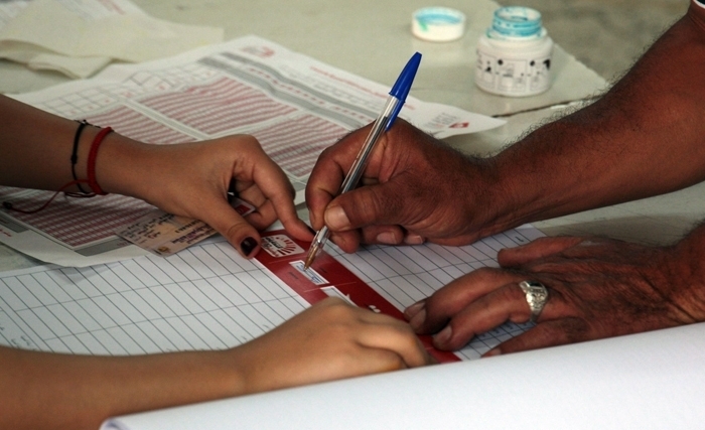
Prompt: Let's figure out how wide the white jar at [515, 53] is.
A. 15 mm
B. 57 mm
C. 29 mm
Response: B.

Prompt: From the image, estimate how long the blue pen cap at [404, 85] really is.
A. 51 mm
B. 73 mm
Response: A.

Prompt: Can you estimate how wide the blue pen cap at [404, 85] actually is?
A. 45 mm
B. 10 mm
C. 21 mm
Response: B.

